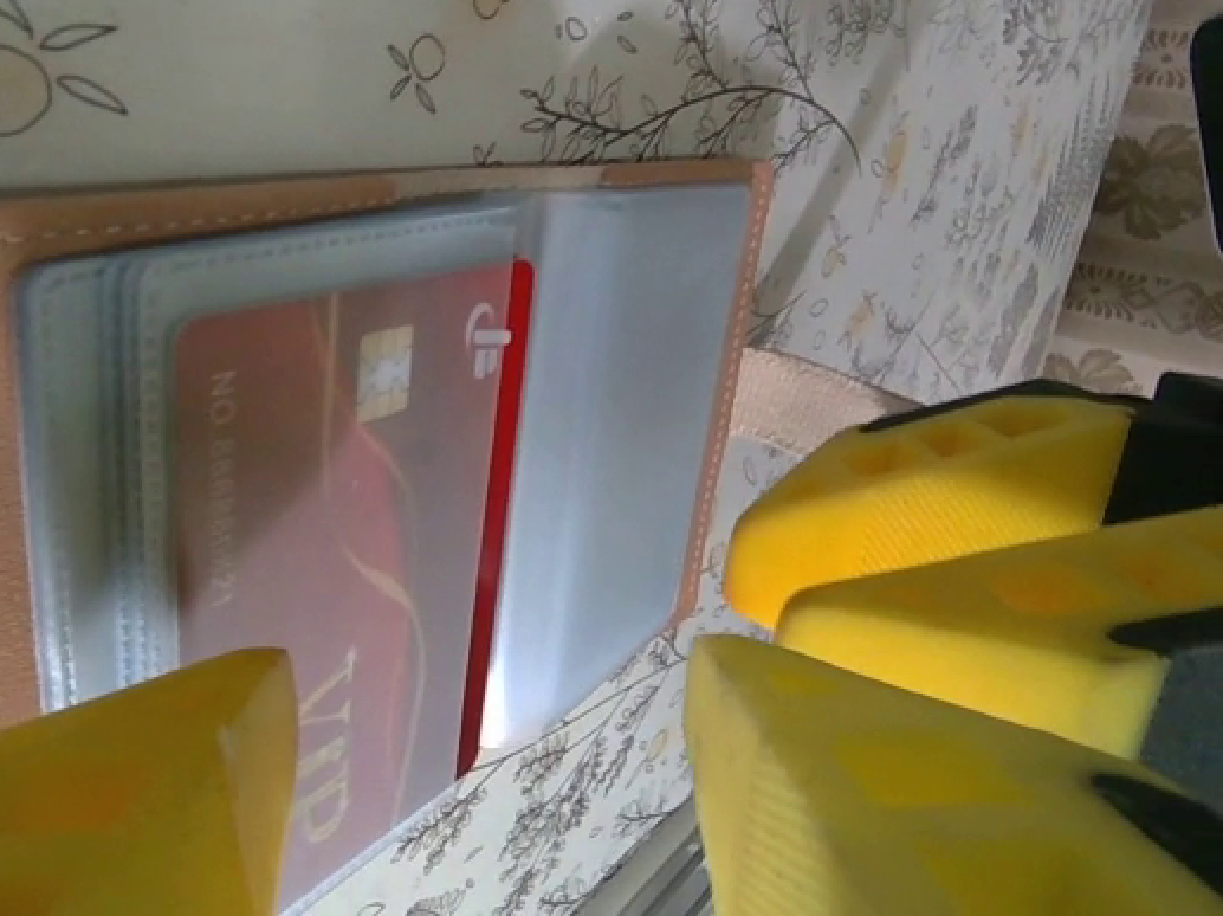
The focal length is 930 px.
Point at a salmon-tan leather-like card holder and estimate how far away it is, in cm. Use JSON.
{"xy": [131, 394], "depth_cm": 8.7}
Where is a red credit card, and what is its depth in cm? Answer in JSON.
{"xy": [337, 538], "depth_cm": 11.2}
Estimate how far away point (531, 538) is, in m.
0.15
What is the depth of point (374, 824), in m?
0.14
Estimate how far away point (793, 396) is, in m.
0.20
